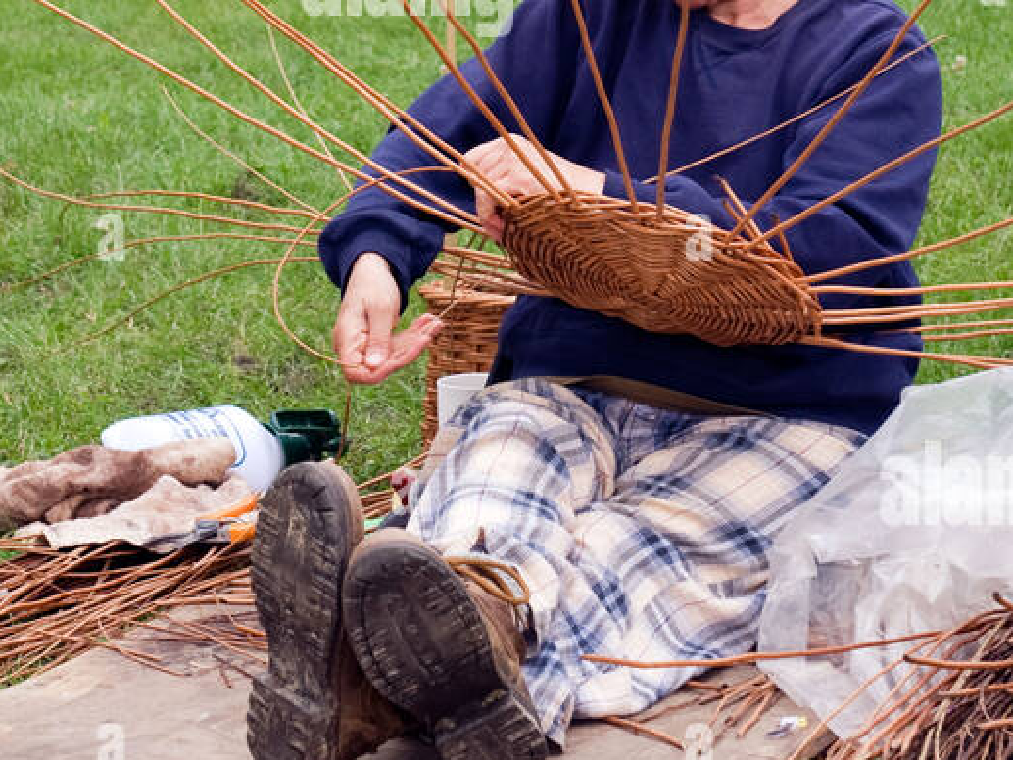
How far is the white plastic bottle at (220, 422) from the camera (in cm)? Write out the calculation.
Opposite edges: (100, 441), (339, 450)
Actual span ≈ 33.8 cm
Span in the image = sqrt((339 - 100)^2 + (450 - 441)^2) = 239 px
Focal length ≈ 2490 px
Depth = focal length * actual span / span in the image = 2490 * 33.8 / 239 = 352.1 cm
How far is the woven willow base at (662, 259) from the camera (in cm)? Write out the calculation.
Opposite edges: (503, 234), (820, 307)
Actual span ≈ 34.2 cm
Span in the image = sqrt((820 - 503)^2 + (307 - 234)^2) = 325 px
Depth = focal length * actual span / span in the image = 2490 * 34.2 / 325 = 262.0 cm
